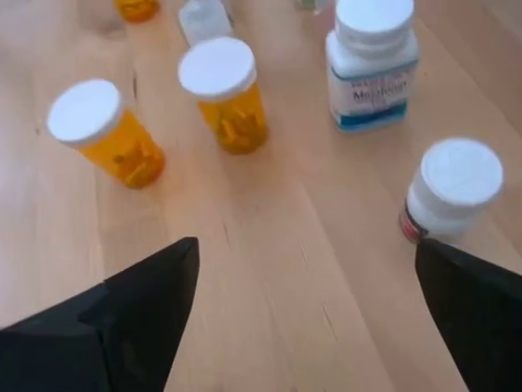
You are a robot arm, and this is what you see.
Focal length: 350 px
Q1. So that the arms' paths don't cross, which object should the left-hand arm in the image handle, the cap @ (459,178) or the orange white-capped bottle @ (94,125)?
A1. the orange white-capped bottle

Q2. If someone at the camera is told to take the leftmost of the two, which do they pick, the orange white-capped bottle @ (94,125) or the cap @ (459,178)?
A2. the orange white-capped bottle

